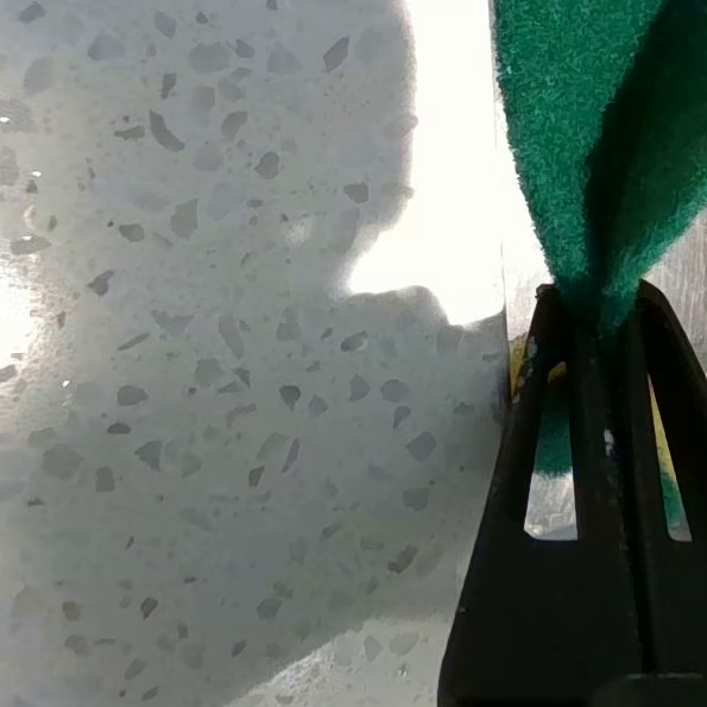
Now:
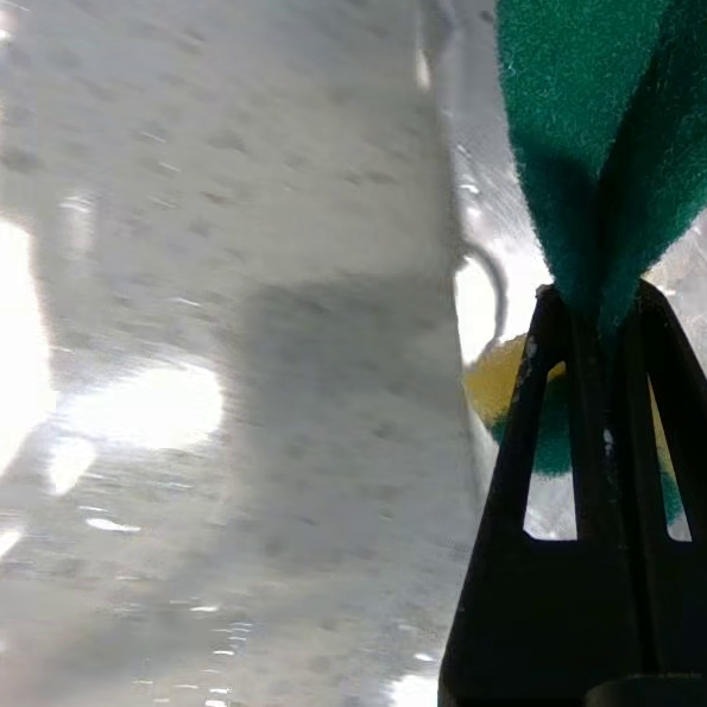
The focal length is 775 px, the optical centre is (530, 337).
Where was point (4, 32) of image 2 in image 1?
out of view
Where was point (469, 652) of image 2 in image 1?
on the gripper
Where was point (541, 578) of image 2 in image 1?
on the gripper
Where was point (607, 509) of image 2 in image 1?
on the gripper
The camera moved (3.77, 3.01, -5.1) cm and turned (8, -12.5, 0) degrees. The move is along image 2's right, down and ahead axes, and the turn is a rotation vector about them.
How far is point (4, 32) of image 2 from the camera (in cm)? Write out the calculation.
Match in image 1: out of view, so can't triangulate
Estimated depth ~ 12.7 cm
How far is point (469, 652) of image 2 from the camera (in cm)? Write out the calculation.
Match in image 1: it moves with the camera, so can't triangulate
Estimated depth ~ 7.0 cm
